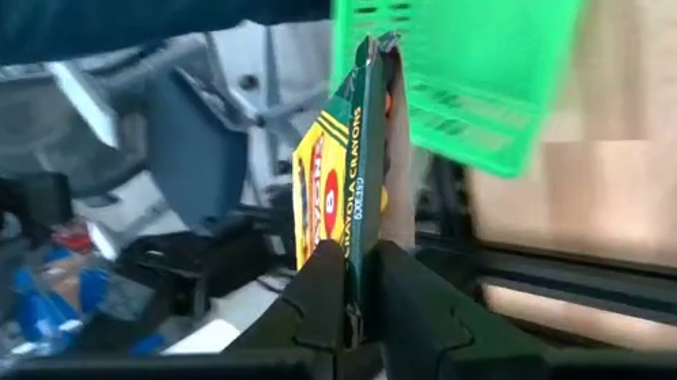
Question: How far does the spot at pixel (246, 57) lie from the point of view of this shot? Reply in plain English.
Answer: 170.3 centimeters or so.

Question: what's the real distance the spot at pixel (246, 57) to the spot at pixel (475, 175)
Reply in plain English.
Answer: approx 156.7 centimeters

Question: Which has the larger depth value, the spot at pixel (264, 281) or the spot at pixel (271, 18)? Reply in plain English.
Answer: I think the spot at pixel (271, 18).

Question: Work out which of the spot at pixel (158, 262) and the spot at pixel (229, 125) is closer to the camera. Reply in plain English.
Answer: The closer one is the spot at pixel (158, 262).

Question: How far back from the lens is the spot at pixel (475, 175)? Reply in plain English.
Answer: It's about 29.0 centimeters away.

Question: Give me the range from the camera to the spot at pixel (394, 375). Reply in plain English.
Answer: 8.4 centimeters from the camera.

